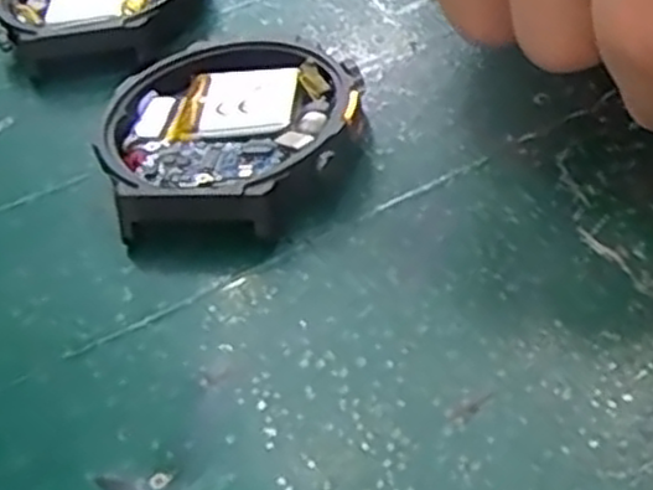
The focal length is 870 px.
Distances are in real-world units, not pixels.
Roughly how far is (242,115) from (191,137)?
0.41 inches

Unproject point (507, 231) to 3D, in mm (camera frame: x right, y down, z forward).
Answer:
(31, -2, 147)

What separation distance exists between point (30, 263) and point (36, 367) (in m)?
0.03

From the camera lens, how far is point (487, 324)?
0.13m

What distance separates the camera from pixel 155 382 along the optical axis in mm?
138

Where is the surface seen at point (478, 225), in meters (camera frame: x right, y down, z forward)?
(0.027, -0.003, 0.149)

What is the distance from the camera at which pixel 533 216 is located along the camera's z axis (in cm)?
14.8

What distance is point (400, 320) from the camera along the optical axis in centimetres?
13.8

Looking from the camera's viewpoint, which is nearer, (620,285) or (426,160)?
(620,285)

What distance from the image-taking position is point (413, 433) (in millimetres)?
122

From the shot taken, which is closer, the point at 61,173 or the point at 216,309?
the point at 216,309

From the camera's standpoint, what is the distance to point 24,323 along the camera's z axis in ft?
0.50

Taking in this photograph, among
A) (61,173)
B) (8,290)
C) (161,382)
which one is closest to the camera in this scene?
(161,382)

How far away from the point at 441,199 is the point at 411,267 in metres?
0.02

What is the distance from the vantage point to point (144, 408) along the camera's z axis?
135 millimetres

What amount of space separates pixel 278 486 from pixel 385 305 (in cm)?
3.4

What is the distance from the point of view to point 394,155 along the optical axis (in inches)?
6.53

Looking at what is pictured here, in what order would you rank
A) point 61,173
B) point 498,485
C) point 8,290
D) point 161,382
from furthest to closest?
point 61,173 → point 8,290 → point 161,382 → point 498,485

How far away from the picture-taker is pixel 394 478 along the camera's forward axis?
0.389 feet

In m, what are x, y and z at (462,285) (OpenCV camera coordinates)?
(0.022, 0.007, 0.140)

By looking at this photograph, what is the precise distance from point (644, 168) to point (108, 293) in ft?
0.32

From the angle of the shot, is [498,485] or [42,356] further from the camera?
[42,356]
